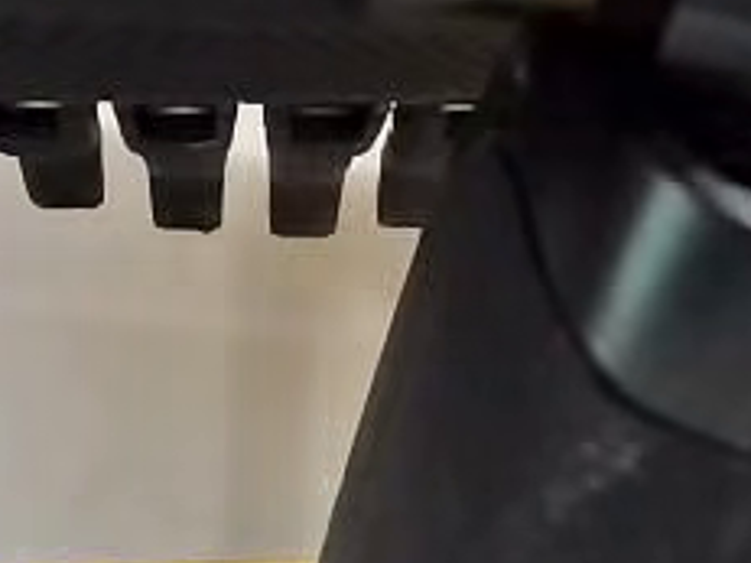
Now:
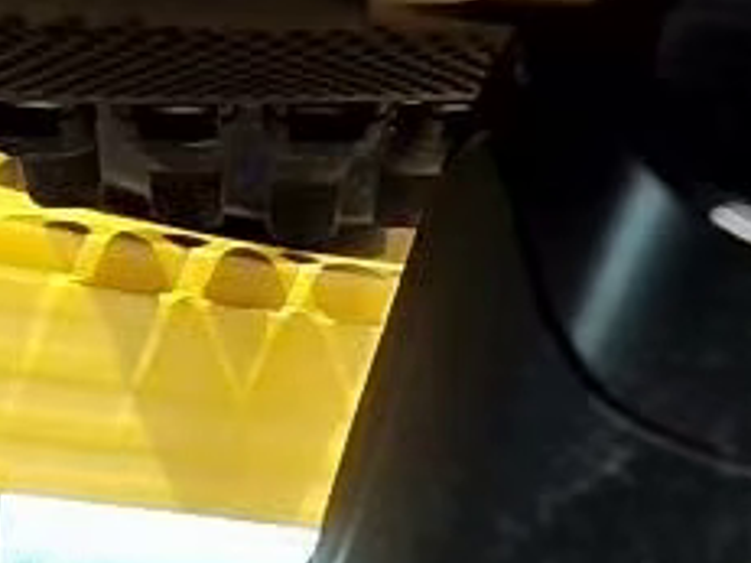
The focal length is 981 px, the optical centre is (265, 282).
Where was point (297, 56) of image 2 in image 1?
on the gripper
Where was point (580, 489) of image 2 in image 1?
on the gripper
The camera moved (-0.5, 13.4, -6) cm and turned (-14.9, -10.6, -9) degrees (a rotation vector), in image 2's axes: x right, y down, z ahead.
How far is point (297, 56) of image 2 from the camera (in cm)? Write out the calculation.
In image 1: it moves with the camera, so can't triangulate
Depth by eye ≈ 7.4 cm
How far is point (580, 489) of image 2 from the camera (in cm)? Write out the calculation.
In image 1: it moves with the camera, so can't triangulate
Depth by eye ≈ 6.3 cm
